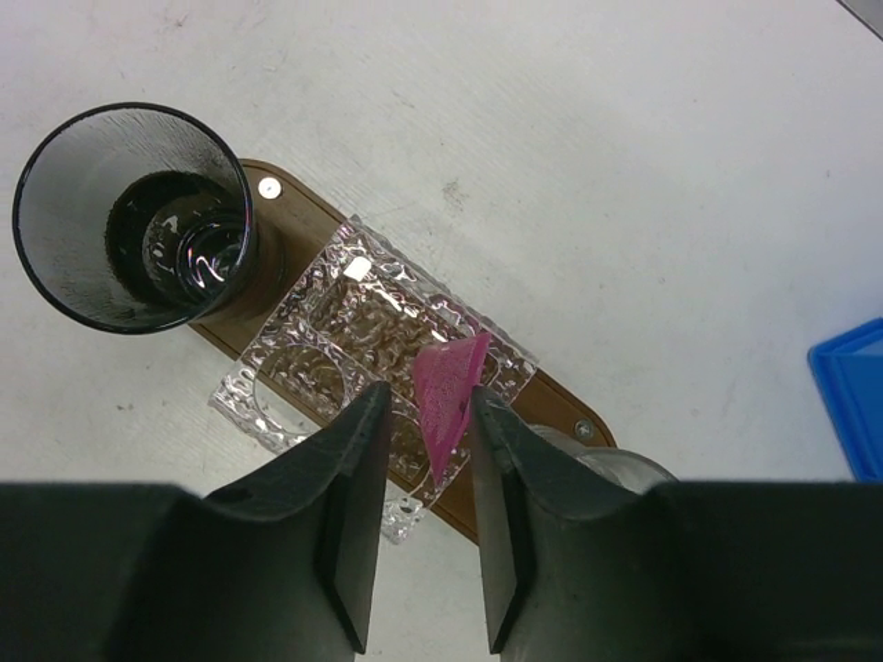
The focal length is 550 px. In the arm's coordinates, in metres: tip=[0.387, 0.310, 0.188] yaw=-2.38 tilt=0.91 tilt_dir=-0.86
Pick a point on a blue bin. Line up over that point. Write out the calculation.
Blue bin: at (847, 362)
Where the gripper would land: (424, 391)
Gap right in the image ≈ 0.252 m
Gap up in the image ≈ 0.007 m
Image right, in the arm's axes = (cos(yaw), sin(yaw)) = (cos(-2.38), sin(-2.38)) = (-0.724, -0.690)
Image up, in the arm's axes = (-sin(yaw), cos(yaw)) = (0.690, -0.724)
Move = gap right * image right + gap up * image up = 0.252 * (-0.724, -0.690) + 0.007 * (0.690, -0.724) = (-0.178, -0.179) m
Goal = tip + move = (0.387, 0.310) + (-0.178, -0.179) = (0.209, 0.131) m
Distance to move = sqrt((-0.178)^2 + (-0.179)^2) = 0.252 m
Lined up to begin with (within 0.02 m)? 0.252 >= 0.02, so no
